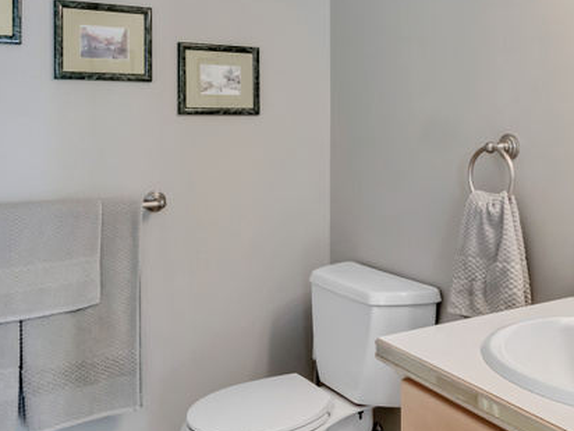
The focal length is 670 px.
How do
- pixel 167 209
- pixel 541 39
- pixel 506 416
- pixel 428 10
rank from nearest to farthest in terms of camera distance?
pixel 506 416 → pixel 541 39 → pixel 428 10 → pixel 167 209

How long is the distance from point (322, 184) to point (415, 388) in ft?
4.89

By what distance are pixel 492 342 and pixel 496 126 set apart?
795 mm

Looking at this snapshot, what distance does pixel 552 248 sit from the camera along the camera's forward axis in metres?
1.70

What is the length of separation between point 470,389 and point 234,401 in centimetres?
116

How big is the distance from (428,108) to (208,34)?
864 millimetres

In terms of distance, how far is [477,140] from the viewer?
75.7 inches

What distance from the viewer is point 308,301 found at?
2.73 m

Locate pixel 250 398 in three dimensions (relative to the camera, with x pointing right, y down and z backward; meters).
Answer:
(-0.10, 0.54, -2.16)

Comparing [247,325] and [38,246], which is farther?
[247,325]

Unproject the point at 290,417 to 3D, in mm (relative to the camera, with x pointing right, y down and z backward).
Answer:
(23, 567, -2036)

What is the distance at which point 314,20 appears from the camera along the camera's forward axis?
2606 mm

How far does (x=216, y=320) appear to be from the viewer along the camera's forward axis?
2579 mm

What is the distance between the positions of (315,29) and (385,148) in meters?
0.61

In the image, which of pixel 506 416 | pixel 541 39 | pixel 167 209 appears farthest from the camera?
pixel 167 209

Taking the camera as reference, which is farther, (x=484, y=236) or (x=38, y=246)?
(x=38, y=246)

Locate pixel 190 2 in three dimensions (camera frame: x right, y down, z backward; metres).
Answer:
(-0.34, -0.77, -2.38)

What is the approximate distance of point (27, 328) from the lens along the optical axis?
2206mm

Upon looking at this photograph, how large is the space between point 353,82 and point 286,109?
0.29 metres

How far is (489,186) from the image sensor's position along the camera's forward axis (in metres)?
1.90

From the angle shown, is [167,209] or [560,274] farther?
[167,209]

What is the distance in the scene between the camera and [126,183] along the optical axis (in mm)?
2377

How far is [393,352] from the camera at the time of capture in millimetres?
1316
